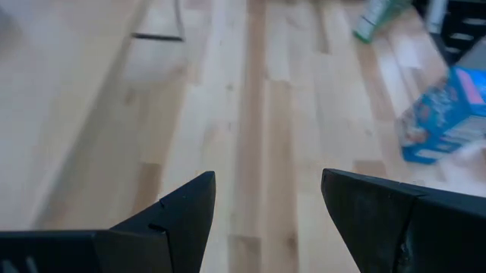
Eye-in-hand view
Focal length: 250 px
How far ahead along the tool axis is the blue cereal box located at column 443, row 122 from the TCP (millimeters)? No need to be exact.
194
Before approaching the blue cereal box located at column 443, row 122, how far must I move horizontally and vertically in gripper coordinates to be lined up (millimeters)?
234 right; 28 down
